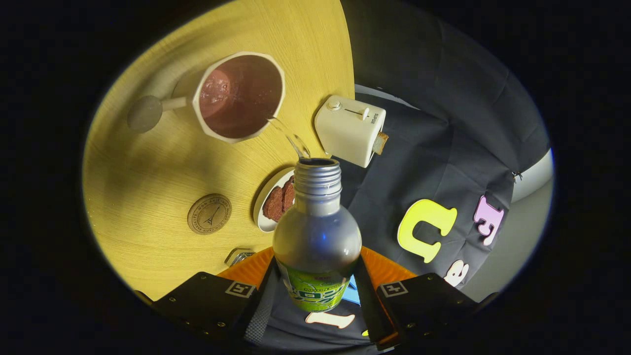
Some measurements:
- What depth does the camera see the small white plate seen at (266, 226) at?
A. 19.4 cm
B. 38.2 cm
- B. 38.2 cm
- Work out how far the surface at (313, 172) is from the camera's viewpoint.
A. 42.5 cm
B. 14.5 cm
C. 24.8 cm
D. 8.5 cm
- D. 8.5 cm
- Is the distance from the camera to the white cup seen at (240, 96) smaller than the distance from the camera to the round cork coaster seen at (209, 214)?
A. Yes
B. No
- A. Yes
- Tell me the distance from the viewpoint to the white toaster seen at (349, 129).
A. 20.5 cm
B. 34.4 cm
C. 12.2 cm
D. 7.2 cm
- B. 34.4 cm
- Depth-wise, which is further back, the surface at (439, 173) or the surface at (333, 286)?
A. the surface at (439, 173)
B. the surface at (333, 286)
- A. the surface at (439, 173)
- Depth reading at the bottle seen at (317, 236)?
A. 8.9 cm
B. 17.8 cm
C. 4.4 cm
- A. 8.9 cm
